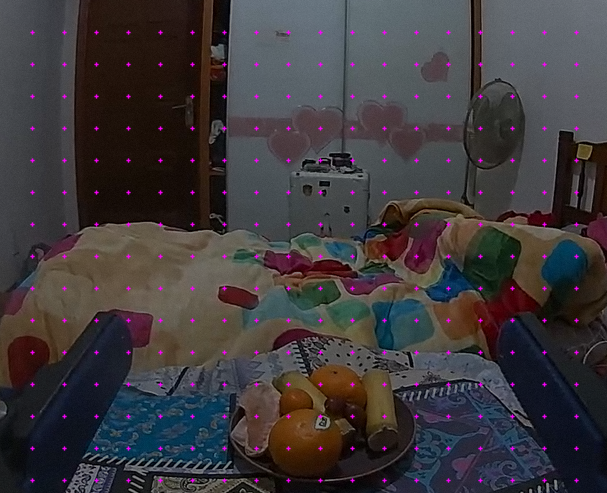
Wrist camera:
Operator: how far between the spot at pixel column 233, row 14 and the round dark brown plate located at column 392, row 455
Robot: approximately 2.20 meters
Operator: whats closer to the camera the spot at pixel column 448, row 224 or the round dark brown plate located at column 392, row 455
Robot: the round dark brown plate located at column 392, row 455
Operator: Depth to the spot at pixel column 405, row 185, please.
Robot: approximately 2.40 meters
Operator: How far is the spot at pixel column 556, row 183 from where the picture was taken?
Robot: approximately 1.71 meters
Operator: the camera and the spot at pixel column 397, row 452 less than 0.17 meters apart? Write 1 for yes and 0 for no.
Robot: 0
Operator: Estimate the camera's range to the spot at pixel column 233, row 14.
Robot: approximately 2.05 meters
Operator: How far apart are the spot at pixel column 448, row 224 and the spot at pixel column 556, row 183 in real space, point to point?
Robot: approximately 0.99 meters
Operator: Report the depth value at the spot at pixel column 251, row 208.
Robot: approximately 2.32 meters
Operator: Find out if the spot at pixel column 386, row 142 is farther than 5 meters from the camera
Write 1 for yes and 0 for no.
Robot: 0
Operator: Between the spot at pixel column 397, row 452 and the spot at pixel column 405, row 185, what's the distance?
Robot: approximately 2.12 meters
